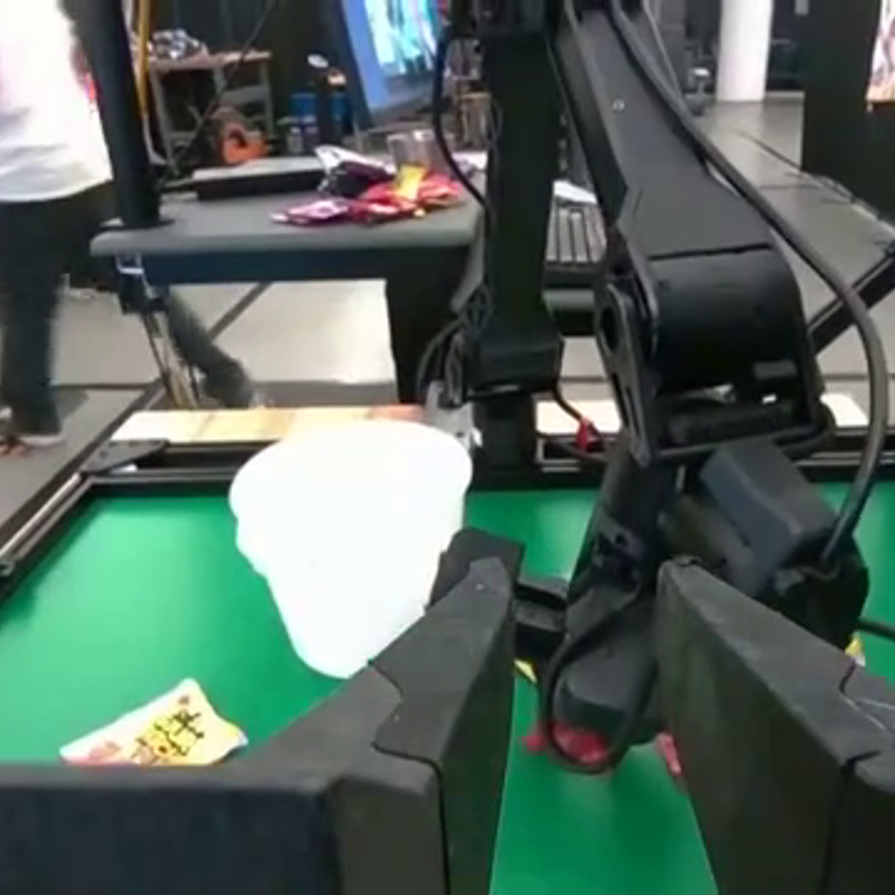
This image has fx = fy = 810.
Checking alignment with the yellow candy packet seen at <172, 734>: does the arm go left or right? The yellow candy packet seen at <172, 734>? left.
how far do I still have to push forward to be even with the yellow candy packet seen at <172, 734>
[m] No need to be exact. Looks like 0.27 metres.
Along the gripper frame's vertical axis, how far is the yellow candy packet seen at <172, 734> from where the gripper points? [m] No need to be exact. Roughly 0.25 metres down.
